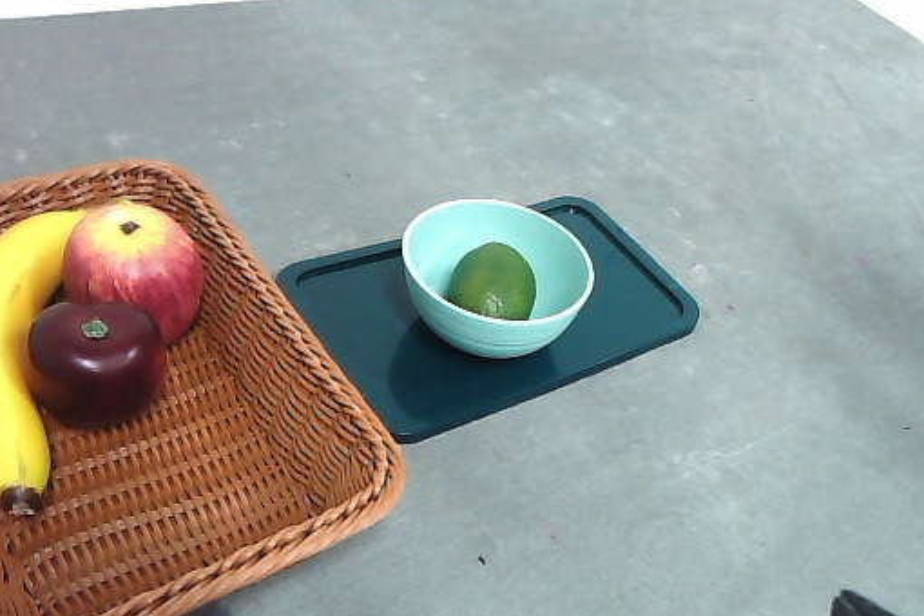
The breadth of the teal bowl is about 11.6 centimetres.
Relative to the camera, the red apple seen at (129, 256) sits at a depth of 42.0 centimetres.
